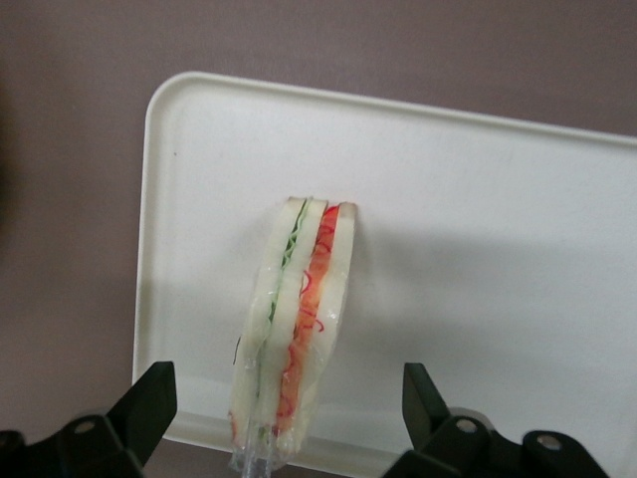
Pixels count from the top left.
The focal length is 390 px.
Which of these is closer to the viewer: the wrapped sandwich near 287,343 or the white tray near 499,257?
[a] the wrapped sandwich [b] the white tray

[a]

